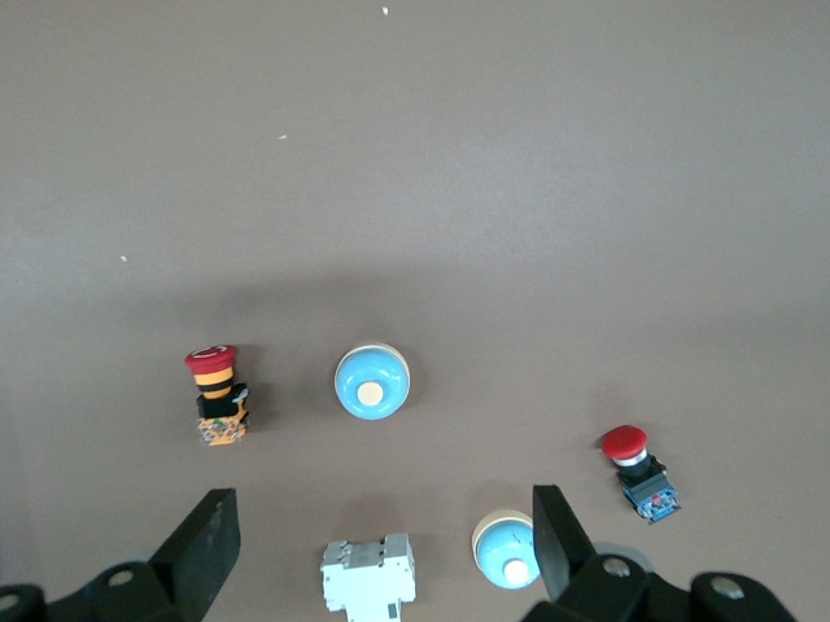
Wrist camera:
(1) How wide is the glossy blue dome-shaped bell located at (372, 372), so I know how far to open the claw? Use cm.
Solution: I'd put it at 6.0 centimetres.
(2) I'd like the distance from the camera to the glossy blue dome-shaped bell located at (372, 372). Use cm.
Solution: It's about 39.9 centimetres away.
